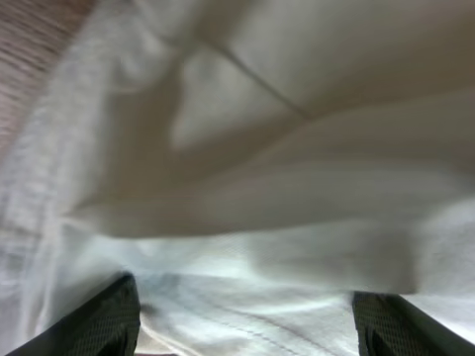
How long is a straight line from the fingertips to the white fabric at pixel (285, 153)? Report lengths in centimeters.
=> 4.5 centimeters
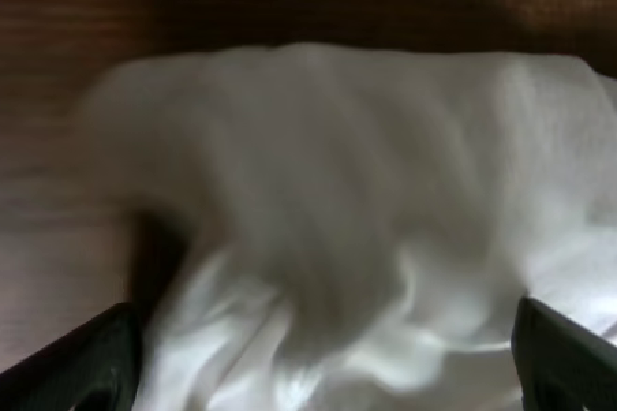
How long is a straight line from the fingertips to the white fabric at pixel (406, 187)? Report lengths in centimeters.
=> 3.4 centimeters
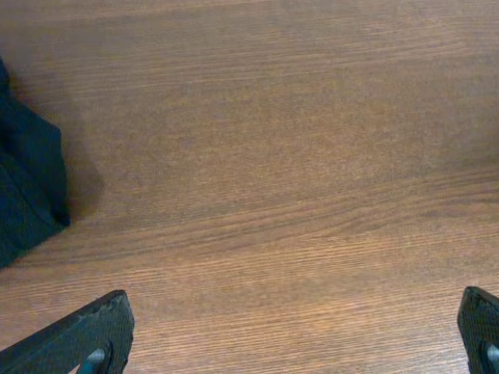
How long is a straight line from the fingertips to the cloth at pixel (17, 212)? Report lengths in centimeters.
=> 27.0 centimeters
